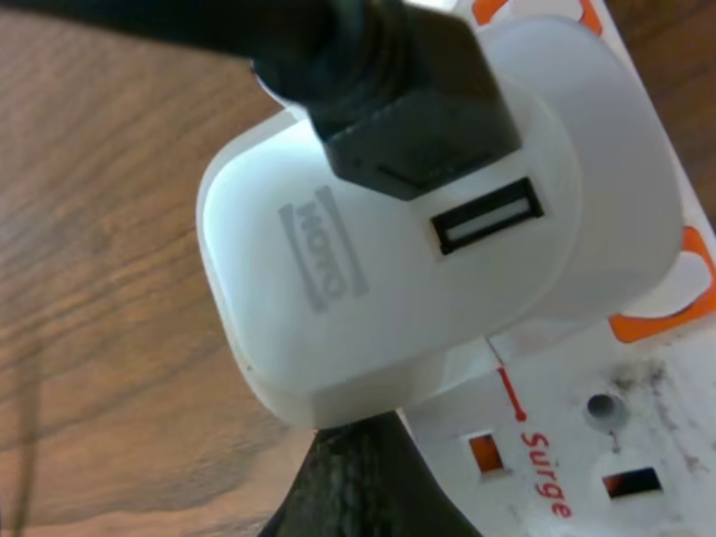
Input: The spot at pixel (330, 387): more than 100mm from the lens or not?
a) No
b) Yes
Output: a
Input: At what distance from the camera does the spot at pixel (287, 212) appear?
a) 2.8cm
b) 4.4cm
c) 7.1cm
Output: c
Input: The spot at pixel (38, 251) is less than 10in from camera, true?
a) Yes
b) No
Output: a
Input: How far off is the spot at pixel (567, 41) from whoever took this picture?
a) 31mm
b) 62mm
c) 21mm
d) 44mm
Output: b
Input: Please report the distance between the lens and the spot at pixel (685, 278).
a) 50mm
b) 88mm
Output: b
